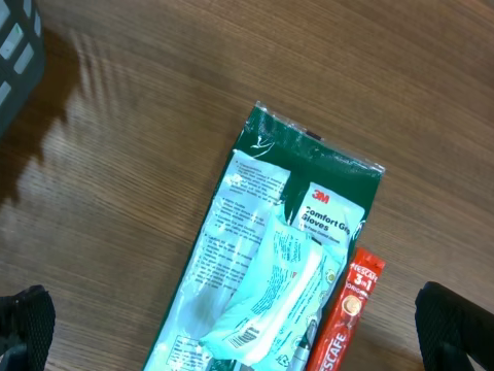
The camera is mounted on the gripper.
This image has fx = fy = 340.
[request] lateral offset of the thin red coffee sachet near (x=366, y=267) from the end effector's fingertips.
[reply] right: 11.5 centimeters
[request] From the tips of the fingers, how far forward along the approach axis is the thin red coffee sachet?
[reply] 17.1 centimeters
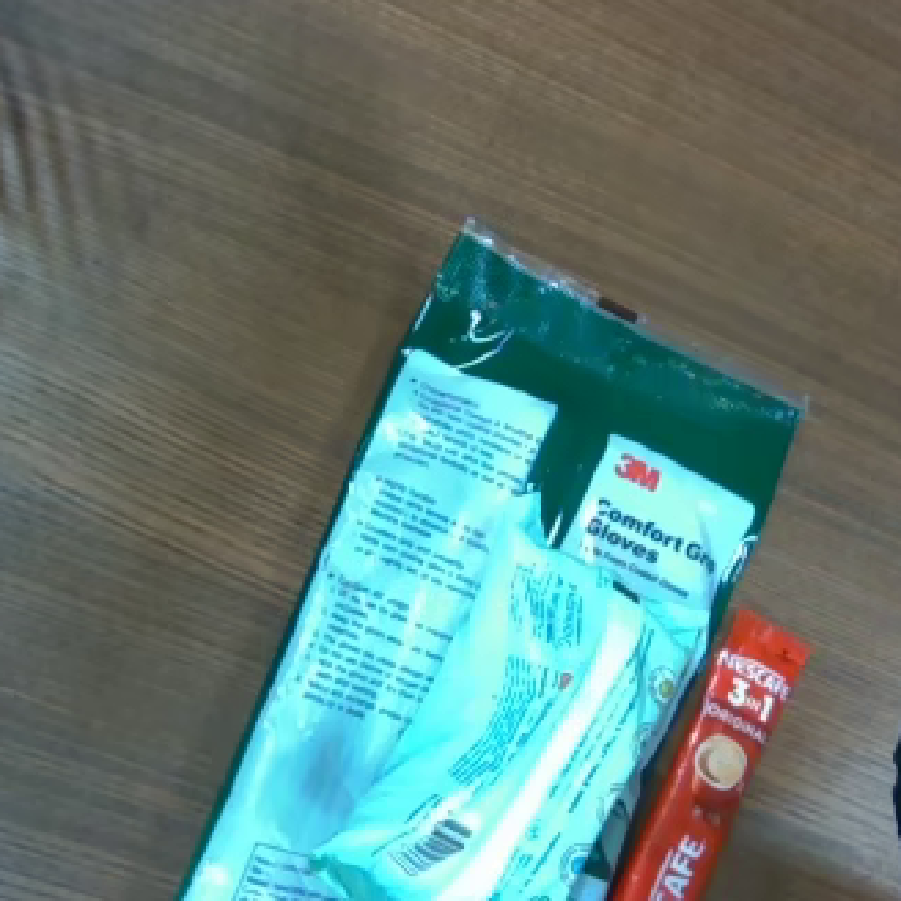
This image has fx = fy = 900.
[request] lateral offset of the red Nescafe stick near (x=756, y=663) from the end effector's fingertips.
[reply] right: 11.0 centimeters
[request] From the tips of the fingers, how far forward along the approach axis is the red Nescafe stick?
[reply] 16.9 centimeters
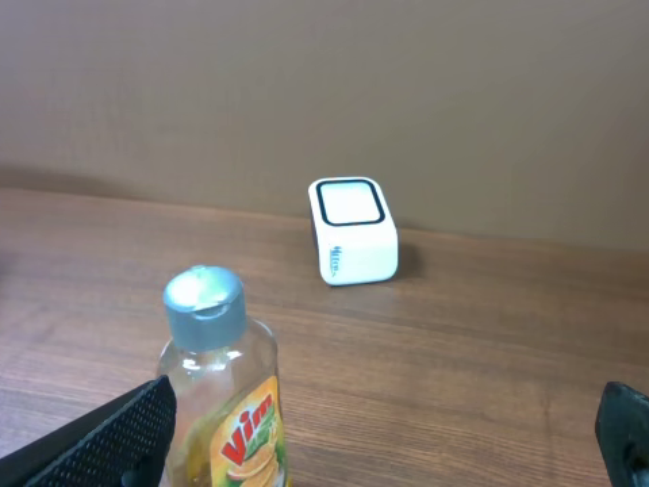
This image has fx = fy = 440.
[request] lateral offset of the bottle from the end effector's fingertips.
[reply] left: 7.2 centimeters
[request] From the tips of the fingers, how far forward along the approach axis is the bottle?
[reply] 7.6 centimeters
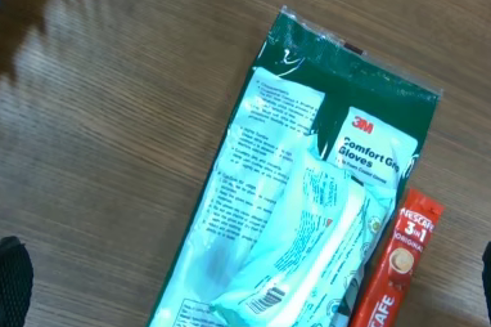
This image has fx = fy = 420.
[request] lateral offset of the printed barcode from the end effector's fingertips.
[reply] left: 0.4 centimeters
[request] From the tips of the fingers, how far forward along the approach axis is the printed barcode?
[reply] 9.6 centimeters
